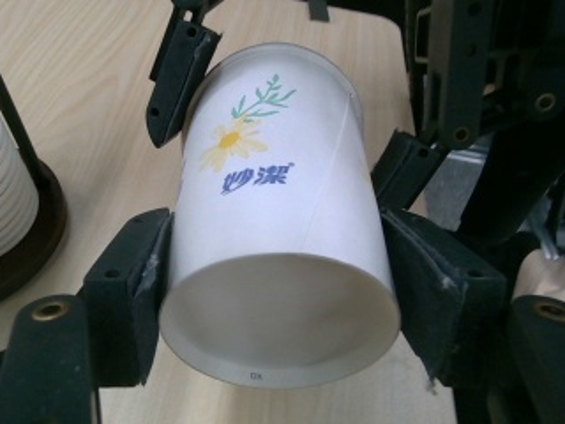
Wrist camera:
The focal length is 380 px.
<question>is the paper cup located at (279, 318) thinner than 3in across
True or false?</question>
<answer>true</answer>
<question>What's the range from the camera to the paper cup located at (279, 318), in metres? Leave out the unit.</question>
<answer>0.080</answer>
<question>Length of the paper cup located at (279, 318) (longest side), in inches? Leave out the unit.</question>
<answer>3.5</answer>
